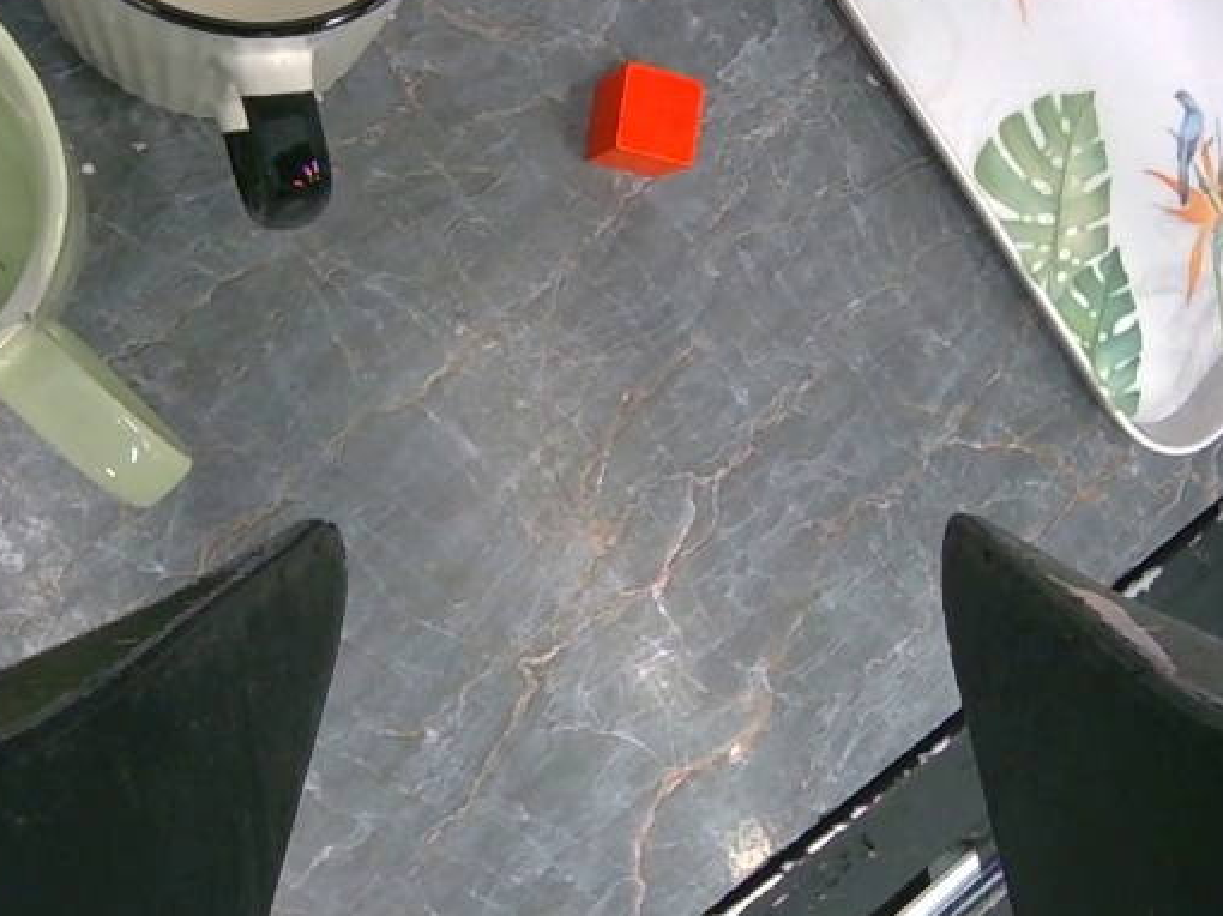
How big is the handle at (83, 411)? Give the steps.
Physical size ≈ 3.9 cm
Edge pixels: (14, 343), (164, 492)
Size in the image = √((164 − 14)² + (492 − 343)²) = 211 px
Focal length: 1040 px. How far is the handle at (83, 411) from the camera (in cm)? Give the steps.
Distance = focal length × physical size ÷ size in the image = 1040 × 3.9 ÷ 211 = 19.2 cm
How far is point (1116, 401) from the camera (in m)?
0.411
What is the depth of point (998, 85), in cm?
37.5
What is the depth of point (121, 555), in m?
0.269
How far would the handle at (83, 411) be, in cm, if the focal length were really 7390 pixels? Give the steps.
Distance = focal length × physical size ÷ size in the image = 7390 × 3.9 ÷ 211 = 136.6 cm
